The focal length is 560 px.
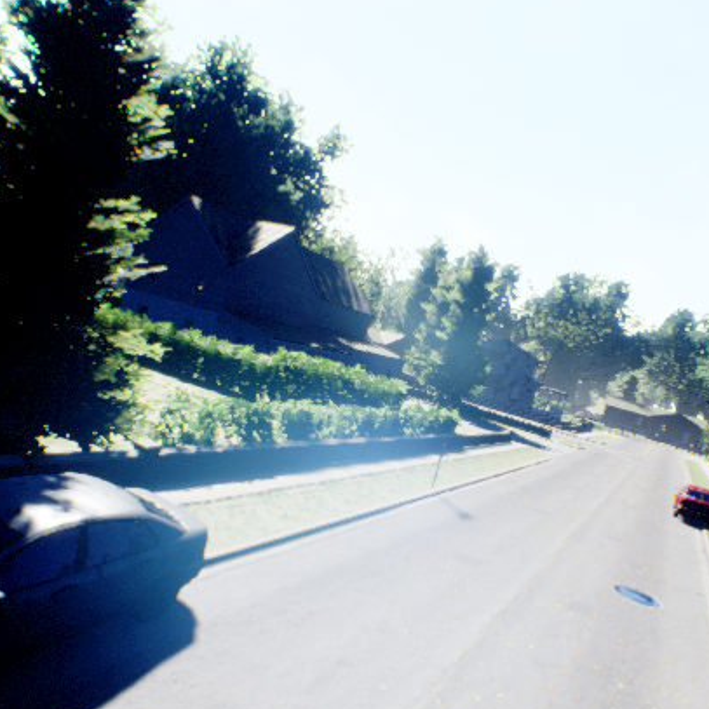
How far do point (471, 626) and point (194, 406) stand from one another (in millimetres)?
9362

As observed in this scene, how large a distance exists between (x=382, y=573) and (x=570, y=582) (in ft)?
17.1

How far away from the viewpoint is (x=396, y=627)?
28.8ft

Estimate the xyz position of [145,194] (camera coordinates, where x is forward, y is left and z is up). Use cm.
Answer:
(5225, 1791, 1370)

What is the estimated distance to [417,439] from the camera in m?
24.6

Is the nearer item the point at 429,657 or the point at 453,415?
the point at 429,657

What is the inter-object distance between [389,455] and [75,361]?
13835mm

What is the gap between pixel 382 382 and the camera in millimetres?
25786

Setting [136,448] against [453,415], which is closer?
[136,448]

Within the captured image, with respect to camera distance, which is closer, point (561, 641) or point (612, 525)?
point (561, 641)

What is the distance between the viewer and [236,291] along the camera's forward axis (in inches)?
1643

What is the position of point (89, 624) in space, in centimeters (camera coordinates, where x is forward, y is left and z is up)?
(680, 313, -326)

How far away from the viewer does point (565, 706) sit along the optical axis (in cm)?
751

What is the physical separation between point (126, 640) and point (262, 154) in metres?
58.0

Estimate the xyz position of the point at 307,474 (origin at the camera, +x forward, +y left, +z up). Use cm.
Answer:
(1665, 134, -365)

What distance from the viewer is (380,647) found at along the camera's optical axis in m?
8.11

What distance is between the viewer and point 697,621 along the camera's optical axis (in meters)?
12.1

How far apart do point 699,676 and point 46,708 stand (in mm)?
10452

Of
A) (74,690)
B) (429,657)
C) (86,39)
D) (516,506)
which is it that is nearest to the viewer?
(74,690)

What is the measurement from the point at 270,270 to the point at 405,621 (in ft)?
123

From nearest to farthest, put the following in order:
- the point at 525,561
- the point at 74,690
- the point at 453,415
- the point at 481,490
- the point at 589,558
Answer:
the point at 74,690 → the point at 525,561 → the point at 589,558 → the point at 481,490 → the point at 453,415

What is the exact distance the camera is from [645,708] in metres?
7.90

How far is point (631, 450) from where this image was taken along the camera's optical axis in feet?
204
